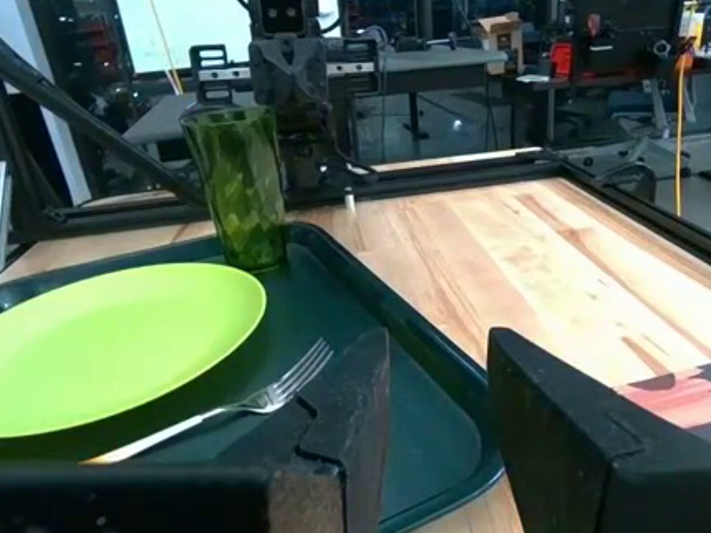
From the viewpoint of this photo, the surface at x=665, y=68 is 2.135 m away.
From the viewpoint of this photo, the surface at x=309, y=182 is 0.740 m away.
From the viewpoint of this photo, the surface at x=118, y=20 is 2.986 m away.
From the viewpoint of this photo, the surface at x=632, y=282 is 0.466 m away.
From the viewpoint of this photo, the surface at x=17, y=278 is 0.565 m away.
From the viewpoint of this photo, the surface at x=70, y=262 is 0.650 m away.
